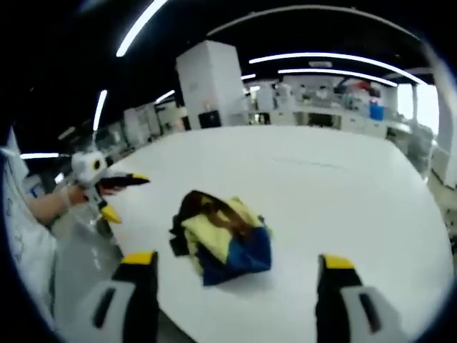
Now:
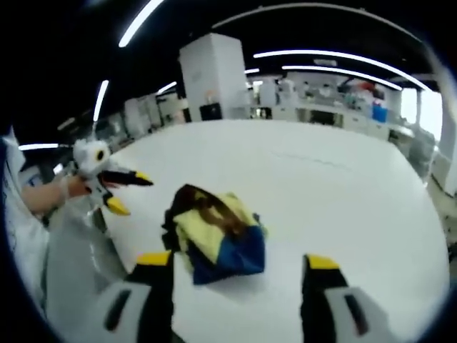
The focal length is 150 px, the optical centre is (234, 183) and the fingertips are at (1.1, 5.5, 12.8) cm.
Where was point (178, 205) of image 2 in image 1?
[186, 210]
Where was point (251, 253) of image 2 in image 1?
[258, 252]
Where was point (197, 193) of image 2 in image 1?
[203, 198]
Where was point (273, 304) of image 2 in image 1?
[281, 301]
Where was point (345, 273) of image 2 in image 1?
[360, 272]
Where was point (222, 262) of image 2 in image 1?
[231, 262]
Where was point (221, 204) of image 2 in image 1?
[227, 207]
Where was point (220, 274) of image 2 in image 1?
[230, 274]
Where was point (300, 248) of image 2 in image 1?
[306, 248]
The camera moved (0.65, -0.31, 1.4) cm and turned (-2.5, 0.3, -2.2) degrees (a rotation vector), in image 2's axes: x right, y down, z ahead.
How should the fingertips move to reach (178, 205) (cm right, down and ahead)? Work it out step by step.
Match in image 1: (186, 210)
Lens distortion: small
With the camera's turn undone = (186, 210) rotated by (2.5, -0.3, 2.2) degrees = (185, 201)
Shift in x = 185 - 178 = 7 px, too small to triangulate
Depth ~ 25.8 cm
Right of the camera ~ -10.2 cm
Down from the camera ~ 4.0 cm
From the fingertips = (right, down, depth) - fingertips = (-10.2, 4.0, 25.8) - (1.1, 5.5, 12.8) = (-11.3, -1.5, 13.0) cm
Is that point where the fingertips would close? no
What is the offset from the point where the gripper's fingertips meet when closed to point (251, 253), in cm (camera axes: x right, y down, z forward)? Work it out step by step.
Match in image 1: (258, 252)
Lens distortion: small
With the camera's turn undone = (258, 252) rotated by (2.5, -0.3, 2.2) degrees = (254, 245)
Shift in y = 245 - 253 = -8 px, too small to triangulate
Depth ~ 18.0 cm
Right of the camera ~ 2.1 cm
Down from the camera ~ 9.0 cm
From the fingertips = (right, down, depth) - fingertips = (2.1, 9.0, 18.0) - (1.1, 5.5, 12.8) = (1.0, 3.5, 5.2) cm
Is that point where the fingertips would close? no
